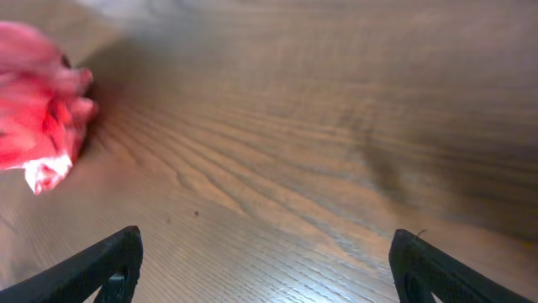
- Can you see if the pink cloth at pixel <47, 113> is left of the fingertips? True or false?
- true
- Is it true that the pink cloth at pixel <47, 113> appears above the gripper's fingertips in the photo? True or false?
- true
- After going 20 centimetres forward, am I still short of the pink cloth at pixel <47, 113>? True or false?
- true
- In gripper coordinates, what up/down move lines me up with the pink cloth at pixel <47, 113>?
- 3.5 centimetres down
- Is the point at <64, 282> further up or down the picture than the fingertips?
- down
